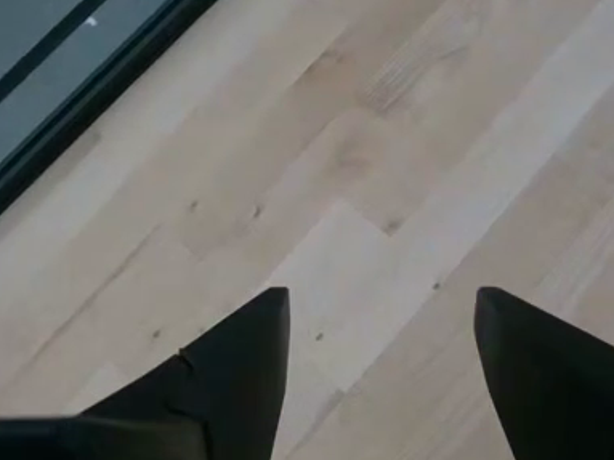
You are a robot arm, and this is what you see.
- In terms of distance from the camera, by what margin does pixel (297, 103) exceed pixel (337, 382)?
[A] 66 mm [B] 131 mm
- A
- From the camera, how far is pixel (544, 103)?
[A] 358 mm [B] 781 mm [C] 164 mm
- A
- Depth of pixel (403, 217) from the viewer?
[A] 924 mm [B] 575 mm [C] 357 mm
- C
